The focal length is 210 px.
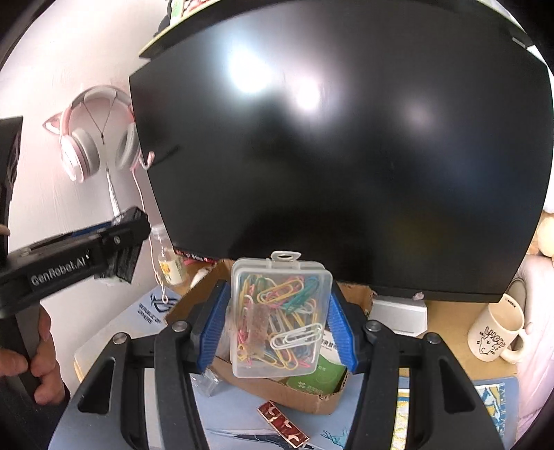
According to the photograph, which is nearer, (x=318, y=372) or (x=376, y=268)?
(x=318, y=372)

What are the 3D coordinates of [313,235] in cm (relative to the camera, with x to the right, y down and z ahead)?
(4.5, 0.6, 26.0)

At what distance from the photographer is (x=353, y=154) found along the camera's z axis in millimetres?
191

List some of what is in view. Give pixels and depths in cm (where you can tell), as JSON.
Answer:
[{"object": "clear plastic case", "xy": [280, 312]}, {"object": "worktop", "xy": [104, 343]}, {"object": "green-and-white packet", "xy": [322, 374], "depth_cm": 17.8}]

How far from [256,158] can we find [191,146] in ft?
0.326

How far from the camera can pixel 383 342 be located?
0.063 m

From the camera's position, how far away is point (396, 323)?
0.278 meters

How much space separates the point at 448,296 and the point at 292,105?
1.049 ft

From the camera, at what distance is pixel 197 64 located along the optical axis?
0.191 m

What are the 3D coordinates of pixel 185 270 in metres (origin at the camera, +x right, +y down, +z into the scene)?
(-0.207, 0.092, 0.447)

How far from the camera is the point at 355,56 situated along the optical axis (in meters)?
0.136

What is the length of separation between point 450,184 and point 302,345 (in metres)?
0.204

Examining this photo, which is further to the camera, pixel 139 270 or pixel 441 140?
pixel 139 270

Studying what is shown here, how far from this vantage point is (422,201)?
183 millimetres

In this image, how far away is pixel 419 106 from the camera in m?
0.137

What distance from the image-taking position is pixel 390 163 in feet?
0.589

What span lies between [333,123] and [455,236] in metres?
0.187

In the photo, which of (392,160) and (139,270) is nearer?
(392,160)
